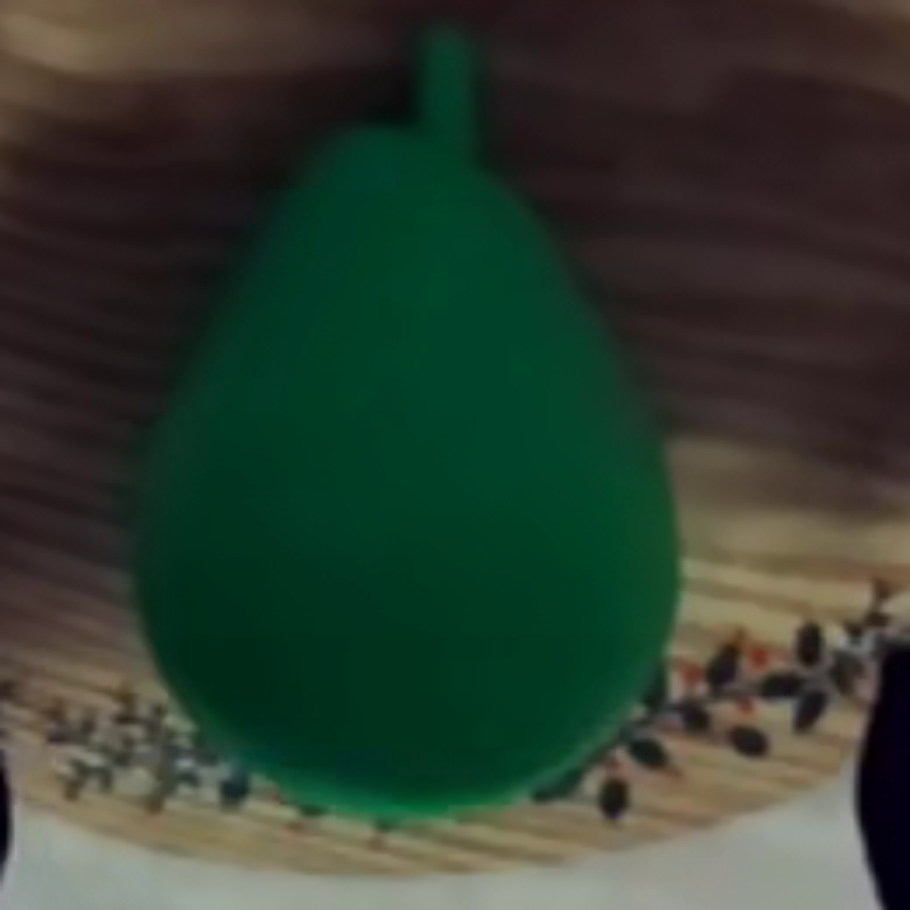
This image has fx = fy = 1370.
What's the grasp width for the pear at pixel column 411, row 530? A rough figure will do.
6 centimetres

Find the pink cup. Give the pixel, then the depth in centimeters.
not visible

